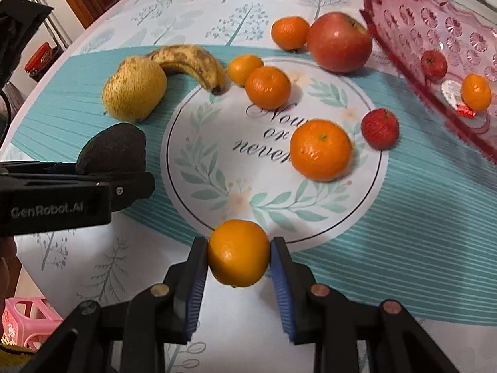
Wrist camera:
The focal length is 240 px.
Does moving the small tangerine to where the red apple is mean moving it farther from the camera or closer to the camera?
farther

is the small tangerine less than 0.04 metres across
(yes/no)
yes

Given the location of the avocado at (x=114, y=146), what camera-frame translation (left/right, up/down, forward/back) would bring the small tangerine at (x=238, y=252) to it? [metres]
left by 0.090 metres, up by 0.055 metres, forward by 0.058 metres

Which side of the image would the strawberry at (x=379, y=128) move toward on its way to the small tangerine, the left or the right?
left

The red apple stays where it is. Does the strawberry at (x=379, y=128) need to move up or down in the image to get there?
up

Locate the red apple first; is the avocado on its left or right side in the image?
left

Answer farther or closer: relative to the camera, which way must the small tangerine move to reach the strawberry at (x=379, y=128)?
farther

